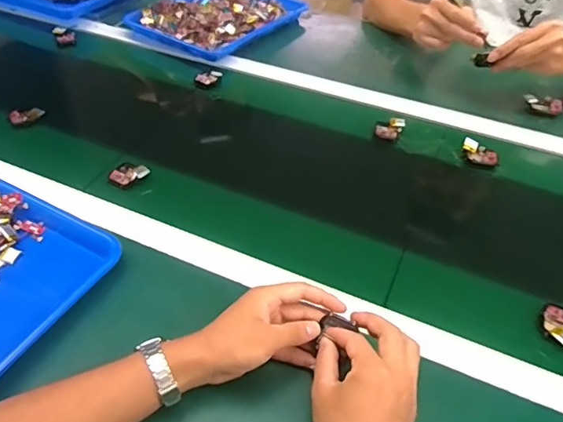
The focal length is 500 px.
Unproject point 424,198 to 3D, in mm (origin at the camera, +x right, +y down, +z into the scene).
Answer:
(336, -27, 1237)

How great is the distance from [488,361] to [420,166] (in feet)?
2.521

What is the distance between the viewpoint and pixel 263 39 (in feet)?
3.229

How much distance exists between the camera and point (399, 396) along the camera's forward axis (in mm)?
382

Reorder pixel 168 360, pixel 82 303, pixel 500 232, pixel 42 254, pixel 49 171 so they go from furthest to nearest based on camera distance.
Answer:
pixel 500 232, pixel 49 171, pixel 42 254, pixel 82 303, pixel 168 360

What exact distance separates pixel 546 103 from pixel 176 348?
0.725m

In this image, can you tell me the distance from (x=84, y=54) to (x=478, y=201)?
90.1 centimetres

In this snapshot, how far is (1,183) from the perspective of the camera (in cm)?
58.7

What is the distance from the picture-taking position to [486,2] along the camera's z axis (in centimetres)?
104.6

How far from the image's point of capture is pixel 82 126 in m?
1.974

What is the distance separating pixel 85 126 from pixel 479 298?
1.771 metres

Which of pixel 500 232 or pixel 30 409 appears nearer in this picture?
pixel 30 409

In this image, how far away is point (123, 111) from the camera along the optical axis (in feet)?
6.353

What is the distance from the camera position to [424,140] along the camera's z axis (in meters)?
0.944

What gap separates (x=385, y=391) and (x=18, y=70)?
173.7 cm

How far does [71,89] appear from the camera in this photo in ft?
6.155

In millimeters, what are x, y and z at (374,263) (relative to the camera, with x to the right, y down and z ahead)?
(110, 65, 612)

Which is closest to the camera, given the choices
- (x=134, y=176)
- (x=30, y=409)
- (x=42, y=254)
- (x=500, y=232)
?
(x=30, y=409)

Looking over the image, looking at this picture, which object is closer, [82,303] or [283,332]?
[283,332]

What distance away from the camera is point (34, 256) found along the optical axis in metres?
0.543

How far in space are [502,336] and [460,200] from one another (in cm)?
67.1

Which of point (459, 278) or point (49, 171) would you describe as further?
point (49, 171)

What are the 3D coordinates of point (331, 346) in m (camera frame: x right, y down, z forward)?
(0.043, 0.120, 0.439)
